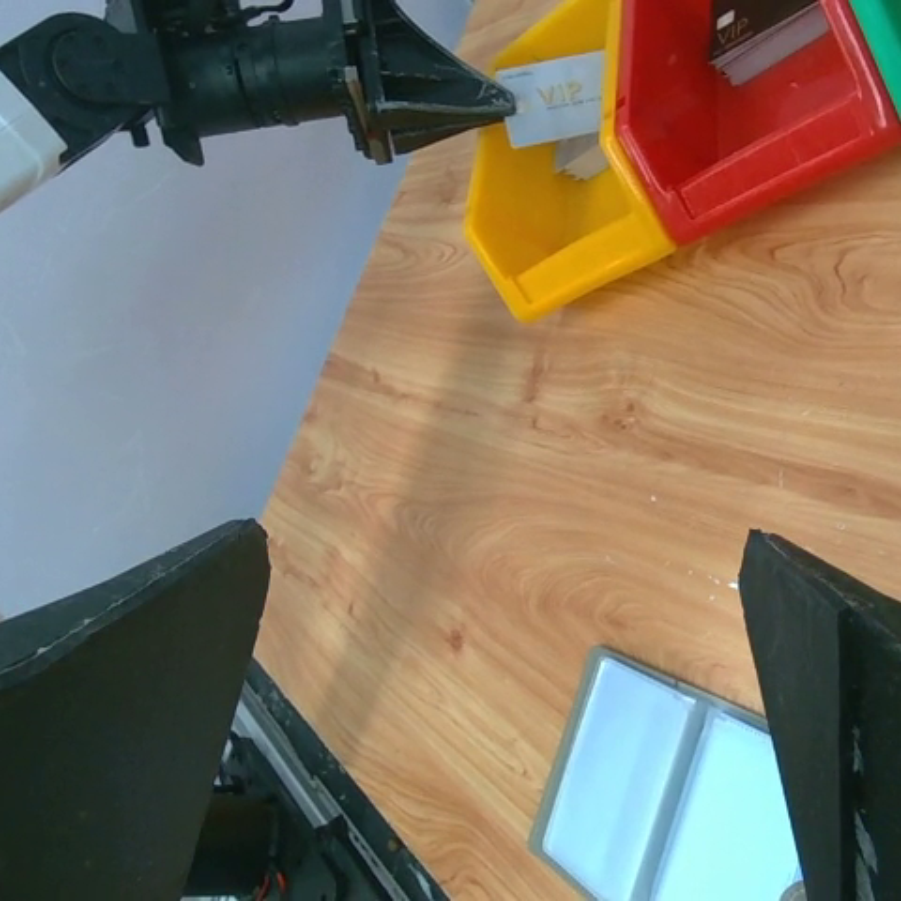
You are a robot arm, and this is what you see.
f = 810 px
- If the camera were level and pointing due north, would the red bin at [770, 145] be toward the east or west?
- East.
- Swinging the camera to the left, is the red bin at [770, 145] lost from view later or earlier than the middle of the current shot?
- Earlier.
